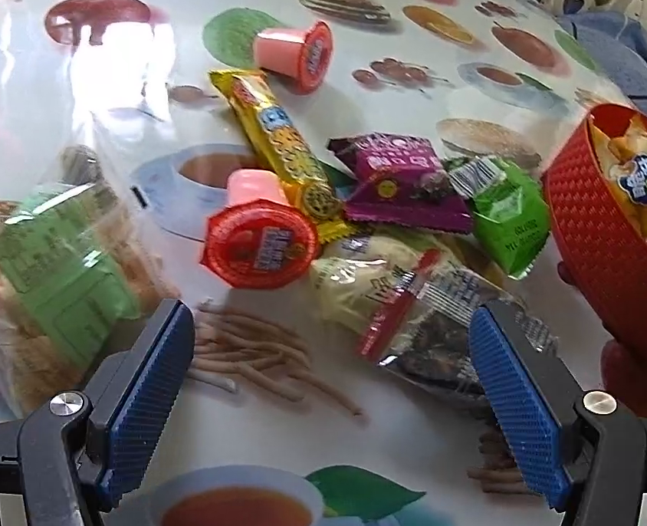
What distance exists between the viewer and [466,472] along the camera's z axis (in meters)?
0.179

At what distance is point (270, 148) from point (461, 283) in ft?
0.365

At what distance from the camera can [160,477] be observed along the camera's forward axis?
149 millimetres

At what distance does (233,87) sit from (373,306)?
0.496 feet

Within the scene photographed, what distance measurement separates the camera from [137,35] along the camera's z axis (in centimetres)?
28.2

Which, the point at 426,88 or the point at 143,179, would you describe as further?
the point at 426,88

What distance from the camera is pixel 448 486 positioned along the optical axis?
0.571ft

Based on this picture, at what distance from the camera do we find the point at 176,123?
0.246 meters

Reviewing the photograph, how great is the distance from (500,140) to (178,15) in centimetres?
26.3

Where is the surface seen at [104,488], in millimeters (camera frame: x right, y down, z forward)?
(-36, 39, 66)

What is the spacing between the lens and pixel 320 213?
210 mm

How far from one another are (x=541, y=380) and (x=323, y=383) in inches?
4.47

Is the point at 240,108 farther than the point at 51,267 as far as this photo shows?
Yes

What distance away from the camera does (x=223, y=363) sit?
0.591ft

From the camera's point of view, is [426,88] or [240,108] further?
[426,88]

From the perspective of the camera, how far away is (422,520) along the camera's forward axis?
163mm

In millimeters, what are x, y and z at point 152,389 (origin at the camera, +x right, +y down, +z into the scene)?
(-35, 27, 92)

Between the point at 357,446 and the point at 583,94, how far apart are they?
0.447 metres

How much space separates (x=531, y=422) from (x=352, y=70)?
0.986 ft

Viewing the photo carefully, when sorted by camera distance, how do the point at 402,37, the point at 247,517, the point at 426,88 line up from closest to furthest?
the point at 247,517, the point at 426,88, the point at 402,37

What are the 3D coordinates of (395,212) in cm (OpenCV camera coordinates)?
(3.4, -2.3, 21.8)

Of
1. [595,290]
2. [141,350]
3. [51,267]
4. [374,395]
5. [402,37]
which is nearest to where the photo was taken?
[141,350]

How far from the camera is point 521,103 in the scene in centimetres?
37.3
